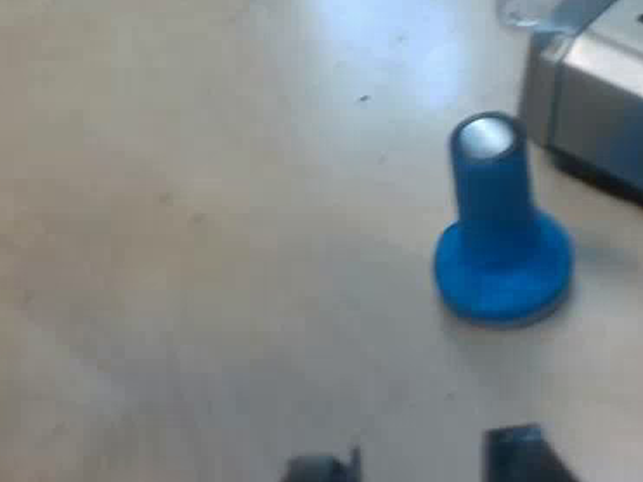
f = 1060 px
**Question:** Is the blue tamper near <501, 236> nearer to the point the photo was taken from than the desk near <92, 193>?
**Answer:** Yes.

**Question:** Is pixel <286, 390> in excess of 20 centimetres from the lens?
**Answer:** Yes.

